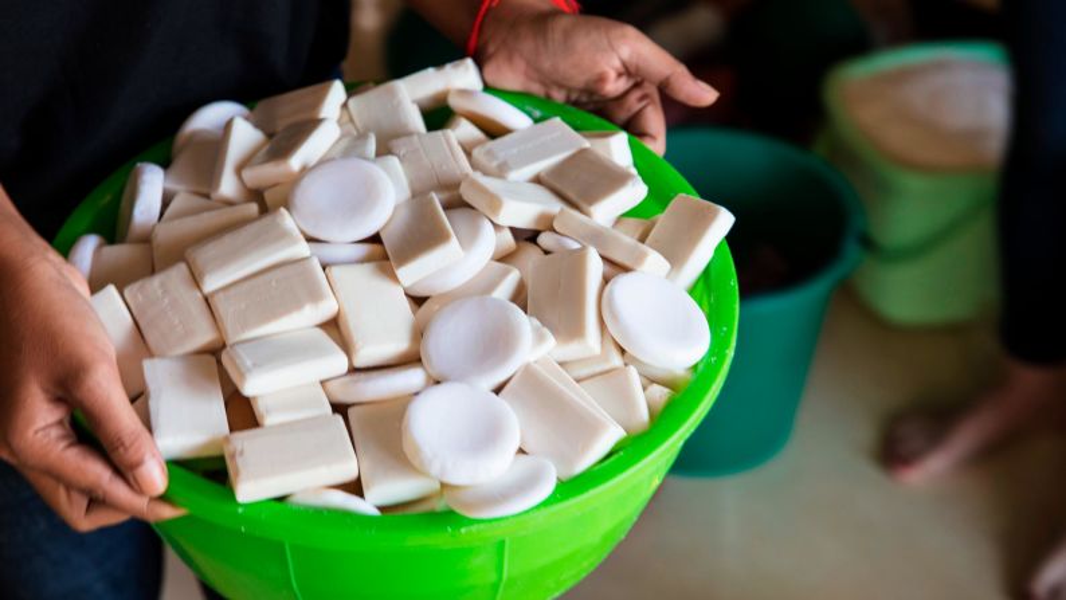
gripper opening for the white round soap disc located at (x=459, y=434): 0.069 m
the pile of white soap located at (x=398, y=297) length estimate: 0.388 m
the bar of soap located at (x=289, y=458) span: 0.075 m
